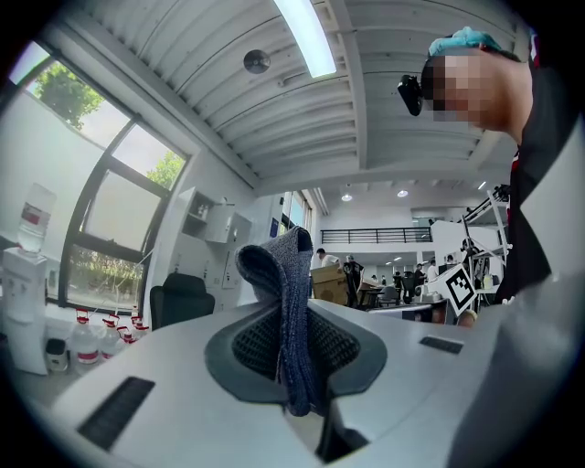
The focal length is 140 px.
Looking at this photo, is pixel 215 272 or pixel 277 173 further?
pixel 277 173

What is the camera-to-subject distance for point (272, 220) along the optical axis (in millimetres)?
3345

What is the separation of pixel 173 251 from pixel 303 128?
6.599ft

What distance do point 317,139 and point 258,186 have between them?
4.767 ft

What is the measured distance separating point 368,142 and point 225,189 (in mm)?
2228

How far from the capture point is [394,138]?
139.8 centimetres

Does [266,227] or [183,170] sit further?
[266,227]

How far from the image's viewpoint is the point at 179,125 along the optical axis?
3.949 feet

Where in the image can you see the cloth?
[288, 305]

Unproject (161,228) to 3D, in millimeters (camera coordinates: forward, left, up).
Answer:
(1291, 1523, 43)

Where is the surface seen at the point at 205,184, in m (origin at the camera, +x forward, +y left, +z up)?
(1.712, 1.194, 0.679)

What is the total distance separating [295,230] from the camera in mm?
106

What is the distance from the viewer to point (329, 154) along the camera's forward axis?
6.304 ft

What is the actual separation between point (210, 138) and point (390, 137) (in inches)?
97.06

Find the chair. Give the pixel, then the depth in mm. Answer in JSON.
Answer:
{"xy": [181, 300], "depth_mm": 908}

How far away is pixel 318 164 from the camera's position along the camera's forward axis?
213.1cm

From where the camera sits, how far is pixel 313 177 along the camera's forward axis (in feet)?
6.89

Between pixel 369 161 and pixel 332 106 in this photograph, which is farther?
pixel 369 161

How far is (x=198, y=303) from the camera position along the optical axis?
0.99m
